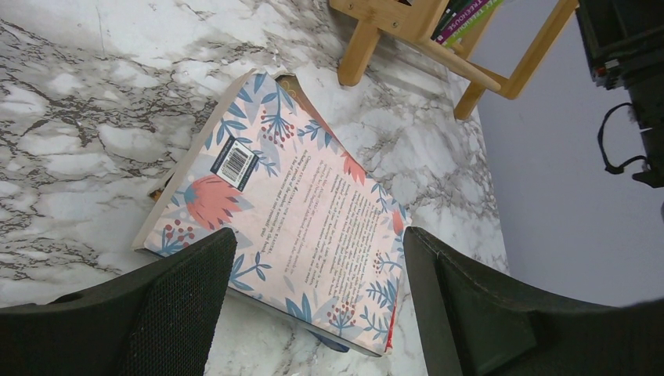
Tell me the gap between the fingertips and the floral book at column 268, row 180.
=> Roughly 0.081 metres
